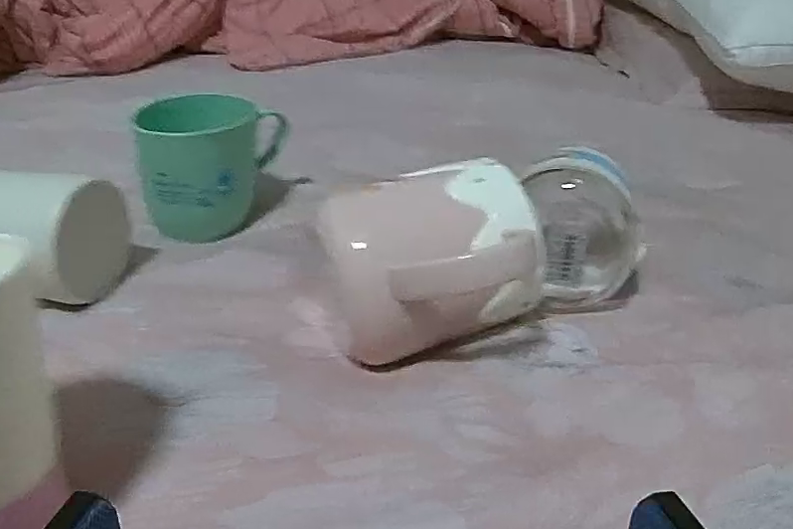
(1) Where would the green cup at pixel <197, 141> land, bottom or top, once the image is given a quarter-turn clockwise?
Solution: top
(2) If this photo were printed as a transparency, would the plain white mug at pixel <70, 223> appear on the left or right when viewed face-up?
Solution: left
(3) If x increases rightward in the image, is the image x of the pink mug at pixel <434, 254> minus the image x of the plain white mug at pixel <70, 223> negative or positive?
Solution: positive
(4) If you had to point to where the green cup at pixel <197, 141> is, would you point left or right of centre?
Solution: left
